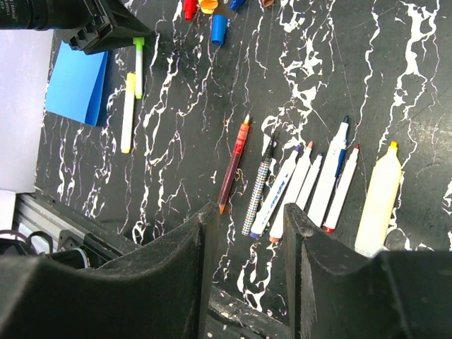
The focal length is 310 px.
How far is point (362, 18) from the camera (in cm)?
29.0
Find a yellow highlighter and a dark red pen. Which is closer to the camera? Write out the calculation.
Yellow highlighter: at (377, 201), depth ≈ 26.4 cm
Dark red pen: at (233, 165), depth ≈ 35.7 cm
Depths: 26.4 < 35.7
Closer to the camera: yellow highlighter
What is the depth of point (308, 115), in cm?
31.6
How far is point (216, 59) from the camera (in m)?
0.387
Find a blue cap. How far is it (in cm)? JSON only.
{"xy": [219, 28], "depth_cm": 37.0}
